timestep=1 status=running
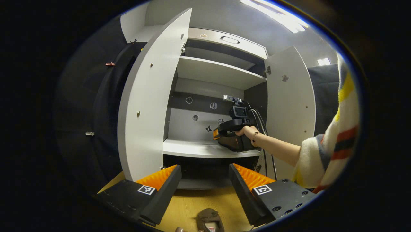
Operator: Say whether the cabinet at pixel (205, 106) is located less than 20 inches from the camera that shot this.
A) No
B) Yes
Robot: A)
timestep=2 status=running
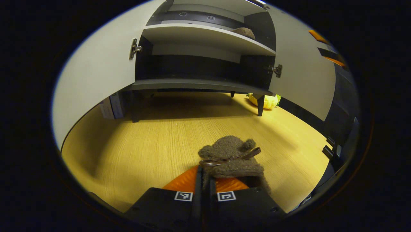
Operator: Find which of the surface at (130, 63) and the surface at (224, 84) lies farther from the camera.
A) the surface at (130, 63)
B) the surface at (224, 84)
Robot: B)
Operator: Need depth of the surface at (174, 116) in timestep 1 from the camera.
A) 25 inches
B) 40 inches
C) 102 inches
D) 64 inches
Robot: A)
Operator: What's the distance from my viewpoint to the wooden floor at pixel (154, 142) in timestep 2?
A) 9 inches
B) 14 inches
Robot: A)
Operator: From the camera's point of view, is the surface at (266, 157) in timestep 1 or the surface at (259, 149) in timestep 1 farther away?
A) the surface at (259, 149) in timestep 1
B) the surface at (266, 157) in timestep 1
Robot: A)
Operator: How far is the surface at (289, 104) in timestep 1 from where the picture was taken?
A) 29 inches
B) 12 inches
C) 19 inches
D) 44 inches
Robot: B)
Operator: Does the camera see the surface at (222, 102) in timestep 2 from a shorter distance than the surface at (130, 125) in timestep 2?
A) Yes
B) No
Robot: B)
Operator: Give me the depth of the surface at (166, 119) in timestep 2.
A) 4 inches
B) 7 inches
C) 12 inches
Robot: C)
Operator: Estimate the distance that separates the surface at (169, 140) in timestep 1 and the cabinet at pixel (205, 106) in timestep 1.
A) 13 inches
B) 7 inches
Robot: A)
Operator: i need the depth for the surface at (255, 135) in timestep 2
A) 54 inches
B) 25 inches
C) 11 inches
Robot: C)
